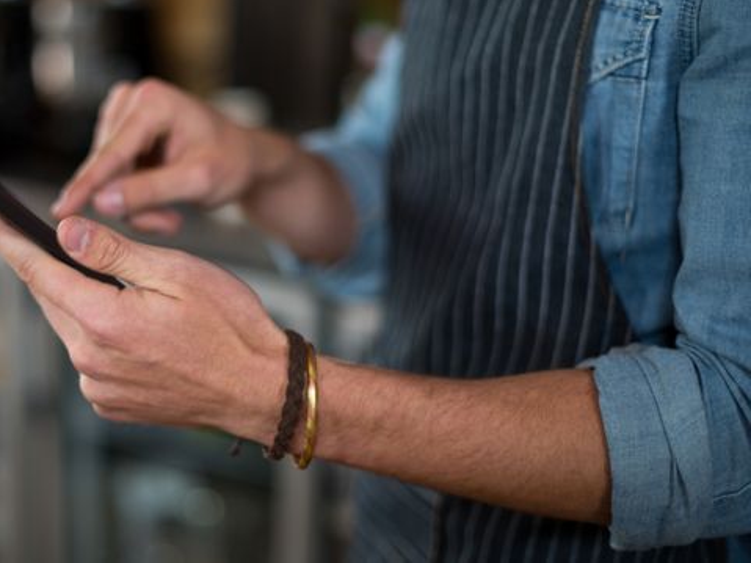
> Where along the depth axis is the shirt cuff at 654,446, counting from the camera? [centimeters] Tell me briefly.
The shirt cuff at 654,446 appears at a camera distance of 93.8 centimeters.
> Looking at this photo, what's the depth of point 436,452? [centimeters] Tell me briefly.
Point 436,452 appears at a camera distance of 96.5 centimeters.
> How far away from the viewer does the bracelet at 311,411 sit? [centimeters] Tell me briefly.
The bracelet at 311,411 has a depth from the camera of 94.5 centimeters.
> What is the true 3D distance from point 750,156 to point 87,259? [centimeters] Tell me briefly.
The Euclidean distance from point 750,156 to point 87,259 measures 33.4 centimeters.
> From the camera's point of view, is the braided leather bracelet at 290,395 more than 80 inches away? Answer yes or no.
No.
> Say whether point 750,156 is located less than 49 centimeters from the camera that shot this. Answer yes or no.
No.
